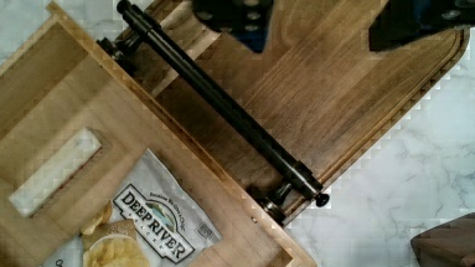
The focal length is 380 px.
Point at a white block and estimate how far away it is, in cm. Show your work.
Location: (55, 171)
Edges: (16, 209), (93, 134)
Size in the image = √((93 − 16)² + (209 − 134)²) = 107 px
True size ≈ 11.4 cm
Distance = focal length × true size ÷ size in the image = 380 × 11.4 ÷ 107 = 40.5 cm
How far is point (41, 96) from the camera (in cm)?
45.1
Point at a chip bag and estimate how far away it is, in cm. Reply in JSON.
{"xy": [142, 242], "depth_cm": 39.8}
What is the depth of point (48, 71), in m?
0.427
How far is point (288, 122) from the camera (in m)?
0.459
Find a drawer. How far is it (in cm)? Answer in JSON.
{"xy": [97, 162], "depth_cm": 44.8}
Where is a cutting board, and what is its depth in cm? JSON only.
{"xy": [321, 106], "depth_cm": 45.8}
